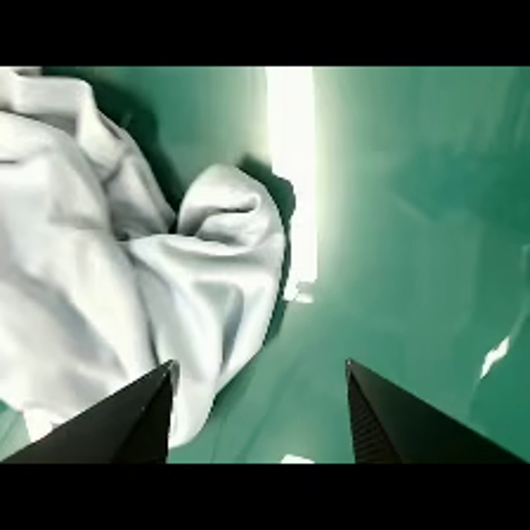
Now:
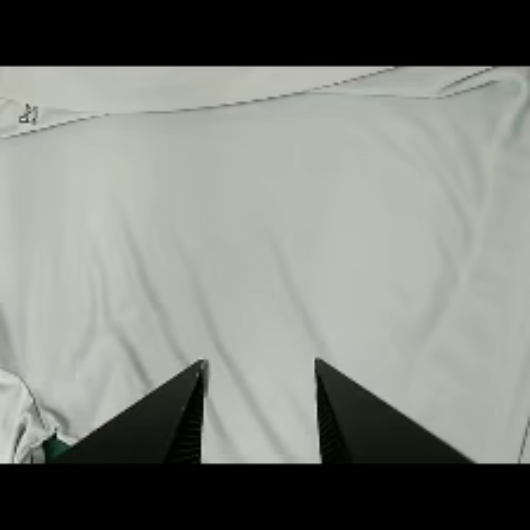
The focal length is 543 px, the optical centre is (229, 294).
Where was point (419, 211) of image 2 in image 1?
[346, 104]
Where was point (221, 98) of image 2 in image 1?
out of view
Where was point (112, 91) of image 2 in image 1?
out of view
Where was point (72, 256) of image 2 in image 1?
out of view
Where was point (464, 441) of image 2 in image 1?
[430, 377]
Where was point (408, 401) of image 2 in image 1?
[360, 340]
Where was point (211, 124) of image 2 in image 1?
out of view
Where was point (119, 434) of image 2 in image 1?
on the gripper
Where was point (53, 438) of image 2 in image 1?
out of view
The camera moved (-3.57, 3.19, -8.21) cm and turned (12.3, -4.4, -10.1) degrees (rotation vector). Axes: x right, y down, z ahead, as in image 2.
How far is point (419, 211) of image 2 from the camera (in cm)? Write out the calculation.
In image 1: (346, 104)
Lens distortion: small
Without the rotation = (346, 104) rotated by (-12.3, 4.4, 10.1) degrees = (405, 250)
Shift in y = 250 - 211 = 39 px
Pixels from centre = 250 - 294 = -44 px
Depth = (focal length · move down - pixels from centre · move ahead) / shift = (543 · 3.19 - (-44) · (-8.21)) / 39 = (1732.17 - 361.24) / 39 = 1370.93 / 39 = 35.2 cm
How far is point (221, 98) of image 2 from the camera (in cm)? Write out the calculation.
In image 1: out of view, so can't triangulate
Depth ≈ 40.6 cm
